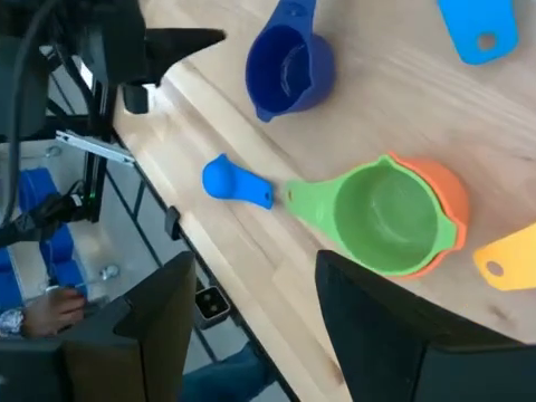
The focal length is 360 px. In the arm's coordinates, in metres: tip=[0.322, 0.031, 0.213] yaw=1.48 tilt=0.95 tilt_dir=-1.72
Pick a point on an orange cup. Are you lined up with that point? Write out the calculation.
Orange cup: at (451, 201)
Going straight down, the gripper lands at: (510, 172)
Error right in the picture ≈ -0.015 m
Error up in the picture ≈ -0.015 m
Picture right, in the arm's axes = (cos(yaw), sin(yaw)) = (cos(1.48), sin(1.48)) = (0.091, 0.996)
Picture up, in the arm's axes = (-sin(yaw), cos(yaw)) = (-0.996, 0.091)
Move = error right × picture right + error up × picture up = -0.015 × (0.091, 0.996) + (-0.015) × (-0.996, 0.091) = (0.014, -0.016) m
Goal = tip + move = (0.322, 0.031) + (0.014, -0.016) = (0.336, 0.015) m
Distance to move = √(0.014² + (-0.016)²) = 0.021 m
Lined up (within 0.02 m)? 0.021 ≥ 0.02, so no
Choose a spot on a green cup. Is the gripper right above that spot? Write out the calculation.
Green cup: at (383, 218)
Going straight down, the gripper lands at: (510, 172)
Error right in the picture ≈ -0.071 m
Error up in the picture ≈ -0.049 m
Picture right, in the arm's axes = (cos(yaw), sin(yaw)) = (cos(1.48), sin(1.48)) = (0.091, 0.996)
Picture up, in the arm's axes = (-sin(yaw), cos(yaw)) = (-0.996, 0.091)
Move = error right × picture right + error up × picture up = -0.071 × (0.091, 0.996) + (-0.049) × (-0.996, 0.091) = (0.042, -0.075) m
Goal = tip + move = (0.322, 0.031) + (0.042, -0.075) = (0.364, -0.044) m
Distance to move = √(0.042² + (-0.075)²) = 0.086 m
Lined up (within 0.02 m)? 0.086 ≥ 0.02, so no
